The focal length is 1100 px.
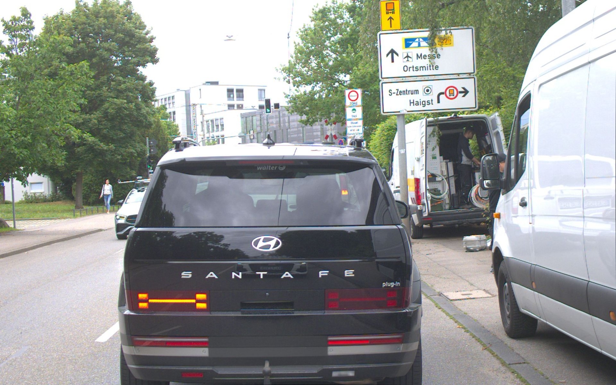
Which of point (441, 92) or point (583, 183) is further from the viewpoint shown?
point (441, 92)

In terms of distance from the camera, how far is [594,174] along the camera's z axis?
6.75 m

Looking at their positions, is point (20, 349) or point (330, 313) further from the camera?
point (20, 349)

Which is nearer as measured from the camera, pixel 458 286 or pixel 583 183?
pixel 583 183

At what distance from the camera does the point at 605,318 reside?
6.85 metres

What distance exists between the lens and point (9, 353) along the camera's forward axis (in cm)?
957

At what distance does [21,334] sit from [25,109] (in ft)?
86.4

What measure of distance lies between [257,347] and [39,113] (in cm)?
3090

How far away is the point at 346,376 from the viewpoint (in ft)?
19.9

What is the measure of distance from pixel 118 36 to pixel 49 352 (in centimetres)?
5074

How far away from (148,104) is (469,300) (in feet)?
158

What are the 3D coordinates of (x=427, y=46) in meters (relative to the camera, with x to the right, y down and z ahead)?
(2.52, -2.93, 22.84)

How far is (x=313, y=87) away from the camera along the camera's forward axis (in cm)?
6217

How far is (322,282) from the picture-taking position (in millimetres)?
6095

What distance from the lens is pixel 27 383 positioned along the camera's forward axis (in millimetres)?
8119

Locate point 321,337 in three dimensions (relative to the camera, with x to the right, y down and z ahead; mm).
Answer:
(87, 816, 6090)

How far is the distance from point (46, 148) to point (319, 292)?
1218 inches

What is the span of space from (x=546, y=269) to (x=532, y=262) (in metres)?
0.37

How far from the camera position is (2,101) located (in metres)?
32.5

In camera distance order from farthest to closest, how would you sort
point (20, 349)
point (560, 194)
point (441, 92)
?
1. point (441, 92)
2. point (20, 349)
3. point (560, 194)

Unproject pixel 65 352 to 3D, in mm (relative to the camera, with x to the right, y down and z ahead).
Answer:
(-2101, 1422, 9613)

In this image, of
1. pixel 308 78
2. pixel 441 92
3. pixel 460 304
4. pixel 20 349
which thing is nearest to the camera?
pixel 20 349

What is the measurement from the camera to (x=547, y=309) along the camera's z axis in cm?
836
